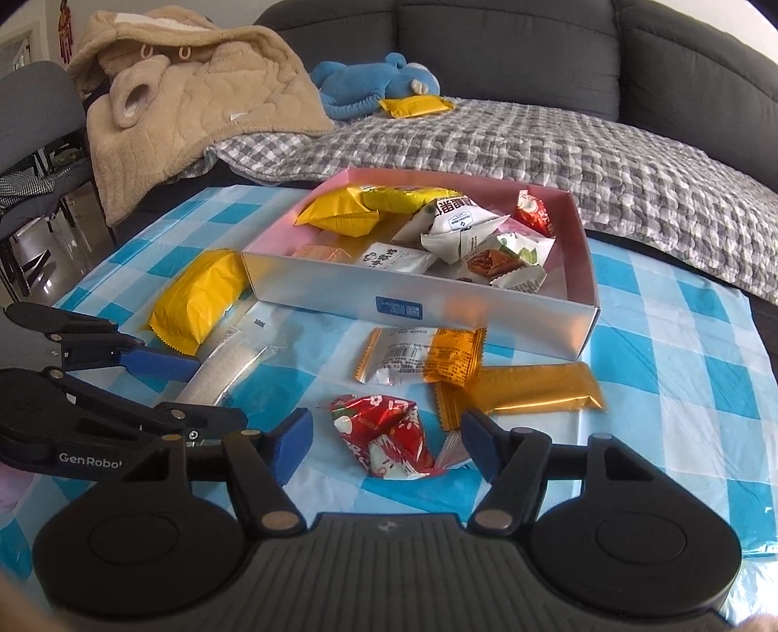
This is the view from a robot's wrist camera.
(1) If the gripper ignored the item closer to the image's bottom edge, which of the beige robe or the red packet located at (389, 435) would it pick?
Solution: the beige robe
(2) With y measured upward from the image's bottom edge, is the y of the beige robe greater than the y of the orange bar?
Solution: yes
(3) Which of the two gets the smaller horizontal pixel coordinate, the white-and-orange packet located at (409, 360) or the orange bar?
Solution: the white-and-orange packet
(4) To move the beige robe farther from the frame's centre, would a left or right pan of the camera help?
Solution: right
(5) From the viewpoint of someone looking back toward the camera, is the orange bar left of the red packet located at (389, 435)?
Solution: yes
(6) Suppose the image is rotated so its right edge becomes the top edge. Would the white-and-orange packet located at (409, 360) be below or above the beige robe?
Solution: above
